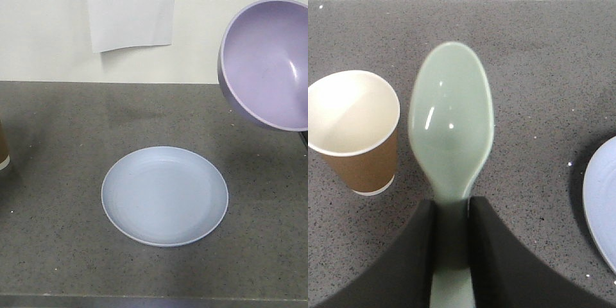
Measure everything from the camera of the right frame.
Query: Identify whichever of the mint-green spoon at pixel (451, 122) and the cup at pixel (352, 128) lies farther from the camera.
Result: the cup
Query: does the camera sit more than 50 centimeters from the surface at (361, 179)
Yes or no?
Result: no
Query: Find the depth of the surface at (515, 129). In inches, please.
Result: approx. 16.8 inches
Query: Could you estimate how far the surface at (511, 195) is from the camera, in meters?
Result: approx. 0.383 meters
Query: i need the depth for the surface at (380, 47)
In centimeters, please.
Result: approx. 47.6 centimeters
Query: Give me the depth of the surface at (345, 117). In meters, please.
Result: approx. 0.315 meters
